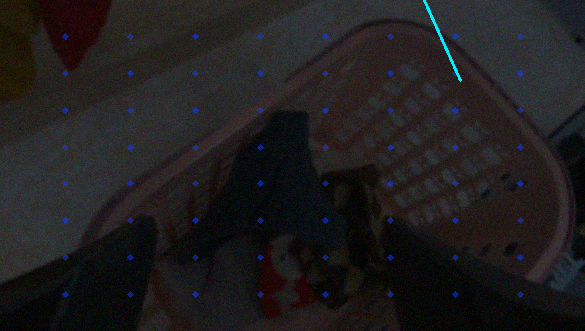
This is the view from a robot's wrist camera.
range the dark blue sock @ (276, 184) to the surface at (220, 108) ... 8.4 inches
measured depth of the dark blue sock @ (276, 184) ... 8.8 inches
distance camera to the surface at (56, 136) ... 14.0 inches
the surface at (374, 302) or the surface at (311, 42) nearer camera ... The surface at (374, 302)
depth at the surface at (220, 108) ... 16.2 inches
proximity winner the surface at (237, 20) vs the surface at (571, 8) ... The surface at (237, 20)
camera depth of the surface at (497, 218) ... 12.4 inches
